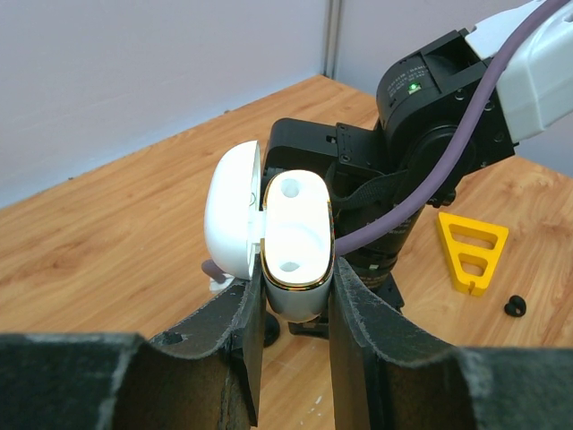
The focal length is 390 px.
<question>Camera distance of the spot at [492, 118]?
A) 3.8 inches B) 8.1 inches</question>
<answer>B) 8.1 inches</answer>
<question>Camera distance of the spot at [564, 133]?
A) 26.1 inches B) 12.0 inches</question>
<answer>A) 26.1 inches</answer>
<question>Camera distance of the spot at [32, 56]?
A) 8.0 inches B) 5.1 inches C) 20.3 inches D) 12.8 inches</question>
<answer>C) 20.3 inches</answer>
<question>Camera distance of the spot at [553, 116]?
A) 29.5 inches B) 8.0 inches C) 15.4 inches</question>
<answer>B) 8.0 inches</answer>
<question>Camera distance of the spot at [303, 41]?
A) 111.7 inches B) 61.5 inches C) 33.8 inches D) 203.1 inches</question>
<answer>C) 33.8 inches</answer>
